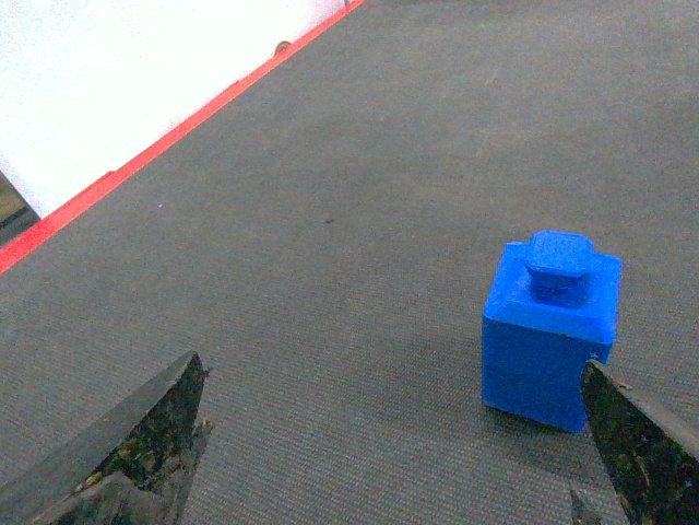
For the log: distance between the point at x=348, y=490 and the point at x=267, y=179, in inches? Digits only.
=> 12.3
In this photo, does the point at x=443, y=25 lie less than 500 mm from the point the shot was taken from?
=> no
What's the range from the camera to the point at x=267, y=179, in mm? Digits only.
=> 434
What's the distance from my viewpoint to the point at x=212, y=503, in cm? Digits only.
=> 21.1
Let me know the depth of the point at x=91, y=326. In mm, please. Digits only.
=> 321
